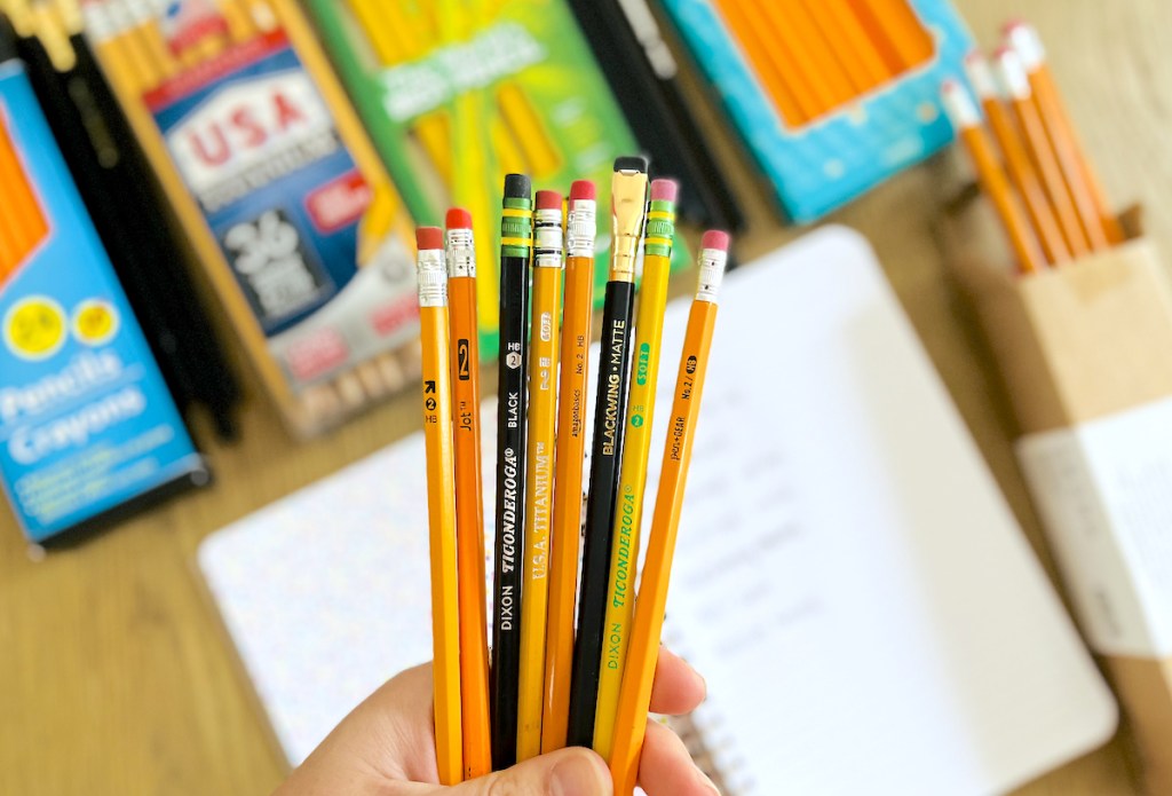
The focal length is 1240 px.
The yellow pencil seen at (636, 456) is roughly 0.6 cm across.
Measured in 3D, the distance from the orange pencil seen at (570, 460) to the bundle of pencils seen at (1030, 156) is 25.0 cm.
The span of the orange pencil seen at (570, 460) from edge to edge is 0.6 cm.
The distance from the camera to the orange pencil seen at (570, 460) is 30.3 cm.
